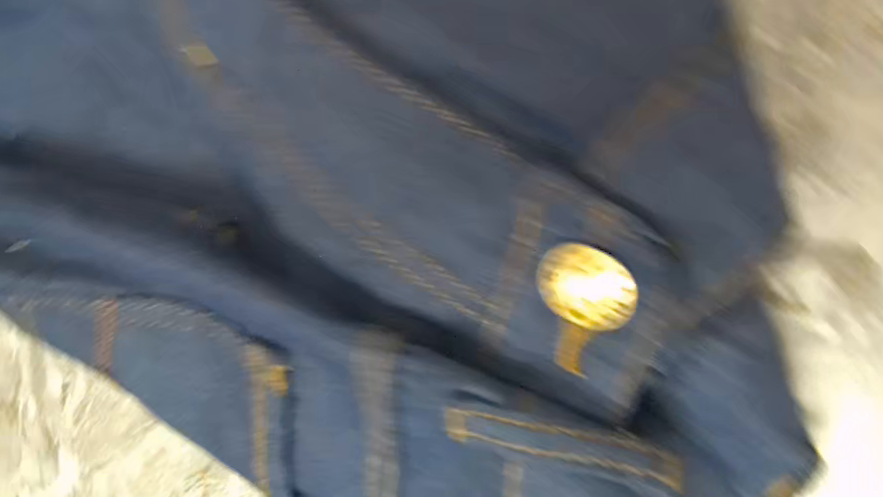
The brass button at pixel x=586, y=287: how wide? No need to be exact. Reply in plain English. Edge to edge, the brass button at pixel x=586, y=287 spans 3 cm.
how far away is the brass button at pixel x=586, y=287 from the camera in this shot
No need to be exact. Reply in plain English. From the viewpoint of this photo, the brass button at pixel x=586, y=287 is 18 cm away.
